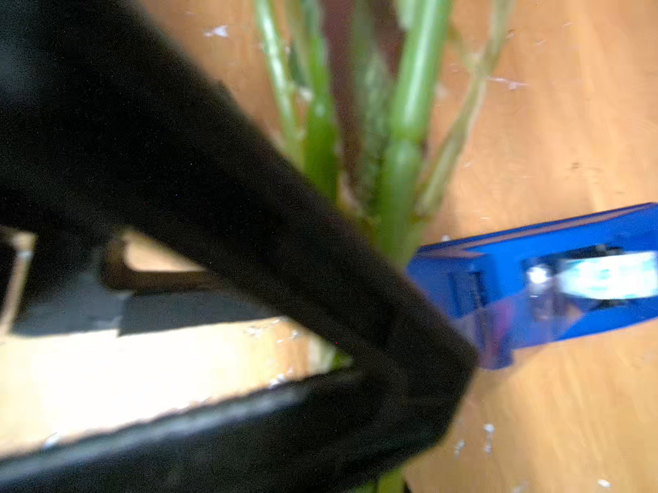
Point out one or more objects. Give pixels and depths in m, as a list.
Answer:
- tape (609,275): 0.123 m

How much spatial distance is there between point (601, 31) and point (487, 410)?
347 millimetres

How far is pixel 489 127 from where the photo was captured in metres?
0.203

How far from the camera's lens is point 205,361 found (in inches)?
5.63

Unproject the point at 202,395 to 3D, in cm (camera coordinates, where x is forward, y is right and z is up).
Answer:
(14.1, -6.2, -6.9)

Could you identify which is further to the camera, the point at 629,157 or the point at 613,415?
the point at 629,157

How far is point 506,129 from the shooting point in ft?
0.677

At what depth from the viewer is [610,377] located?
206 millimetres

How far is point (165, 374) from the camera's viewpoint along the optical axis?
0.455 feet

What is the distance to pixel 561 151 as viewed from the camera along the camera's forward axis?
8.63 inches

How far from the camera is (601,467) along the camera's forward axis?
0.195 meters

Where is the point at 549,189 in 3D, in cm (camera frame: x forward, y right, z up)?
(21.1, 17.7, 4.3)

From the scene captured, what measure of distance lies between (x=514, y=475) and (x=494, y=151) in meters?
0.211

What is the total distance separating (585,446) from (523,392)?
0.069 meters

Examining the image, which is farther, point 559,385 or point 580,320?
point 559,385

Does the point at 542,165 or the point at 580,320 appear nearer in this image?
the point at 580,320

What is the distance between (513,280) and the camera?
135 millimetres

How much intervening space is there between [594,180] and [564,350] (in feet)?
0.459
